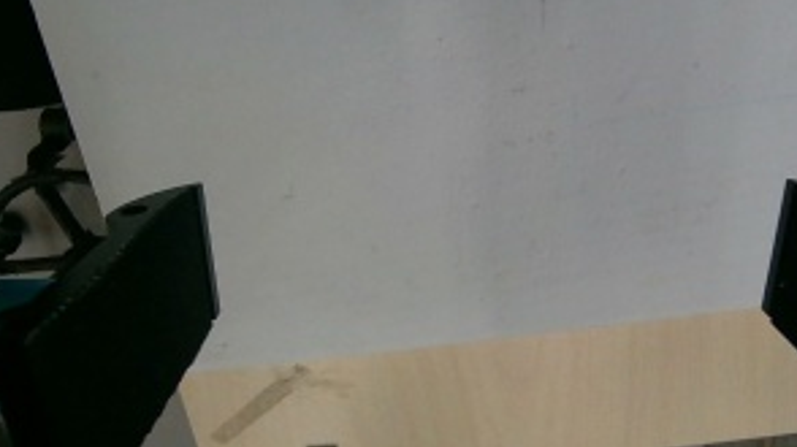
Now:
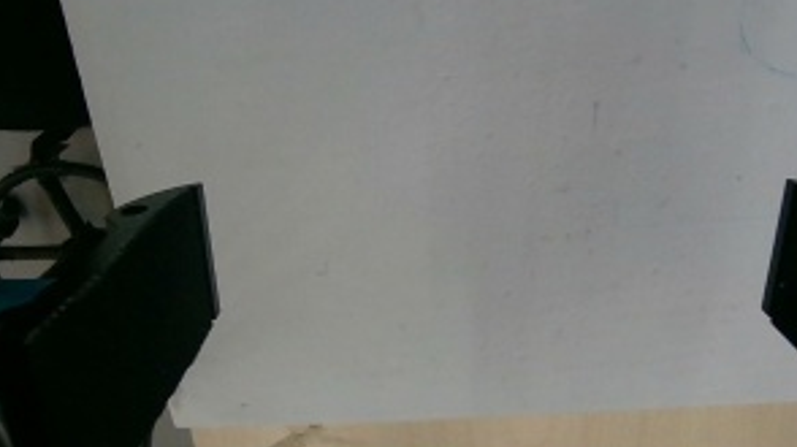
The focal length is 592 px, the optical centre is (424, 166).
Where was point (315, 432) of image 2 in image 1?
[302, 375]
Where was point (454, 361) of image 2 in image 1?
[430, 282]
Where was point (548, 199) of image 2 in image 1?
[506, 101]
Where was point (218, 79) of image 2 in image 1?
[167, 1]
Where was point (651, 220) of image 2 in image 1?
[612, 117]
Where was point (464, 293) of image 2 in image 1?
[433, 208]
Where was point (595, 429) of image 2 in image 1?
[584, 353]
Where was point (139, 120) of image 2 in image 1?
[94, 50]
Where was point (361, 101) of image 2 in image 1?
[310, 13]
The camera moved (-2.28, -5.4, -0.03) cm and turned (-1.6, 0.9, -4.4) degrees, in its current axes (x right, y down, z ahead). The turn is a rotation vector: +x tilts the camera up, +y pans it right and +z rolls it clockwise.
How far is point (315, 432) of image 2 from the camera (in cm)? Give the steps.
In image 1: (302, 375)
Lens distortion: small
With the camera's turn undone = (302, 375) rotated by (1.6, -0.9, 4.4) degrees = (278, 347)
Shift in y = 347 - 432 = -85 px
Pixels from centre = 347 - 166 = 181 px
Depth = (focal length * move down - pixels from centre * move ahead) / shift = (592 * (-5.4) - 181 * (-0.03)) / (-85) = (-3196.8 - (-5.43)) / (-85) = -3191.37 / (-85) = 37.5 cm
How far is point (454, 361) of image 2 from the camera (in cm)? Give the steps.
In image 1: (430, 282)
Lens distortion: small
With the camera's turn undone = (430, 282) rotated by (1.6, -0.9, 4.4) degrees = (412, 265)
Shift in y = 265 - 361 = -96 px
Pixels from centre = 265 - 166 = 99 px
Depth = (focal length * move down - pixels from centre * move ahead) / shift = (592 * (-5.4) - 99 * (-0.03)) / (-96) = (-3196.8 - (-2.97)) / (-96) = -3193.83 / (-96) = 33.3 cm
